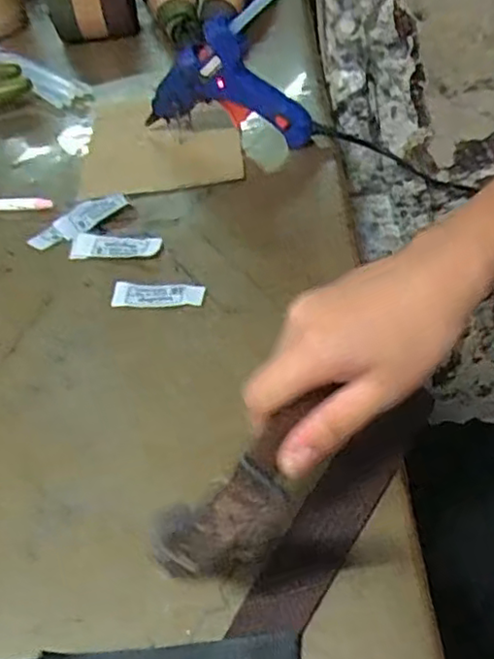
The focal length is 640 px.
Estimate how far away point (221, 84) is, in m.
0.483
